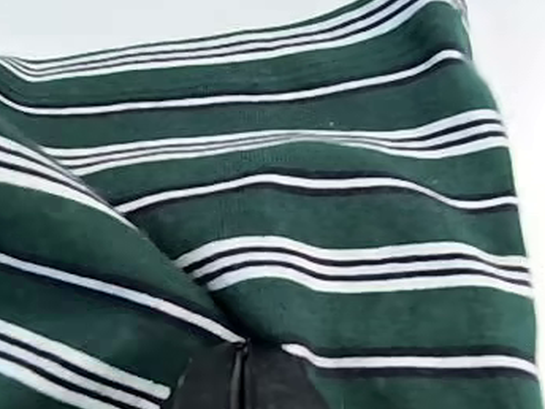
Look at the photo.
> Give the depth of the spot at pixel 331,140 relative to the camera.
That's 5.0 inches.
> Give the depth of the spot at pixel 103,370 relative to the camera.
That's 3.6 inches.
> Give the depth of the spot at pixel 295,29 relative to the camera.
That's 6.0 inches.
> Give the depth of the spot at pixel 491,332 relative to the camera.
That's 3.8 inches.
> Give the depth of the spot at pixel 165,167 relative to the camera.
That's 4.8 inches.
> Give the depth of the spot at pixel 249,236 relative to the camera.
That's 4.2 inches.
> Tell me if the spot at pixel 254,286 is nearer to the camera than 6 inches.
yes
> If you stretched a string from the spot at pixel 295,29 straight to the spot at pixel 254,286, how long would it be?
Just about 3.4 inches.
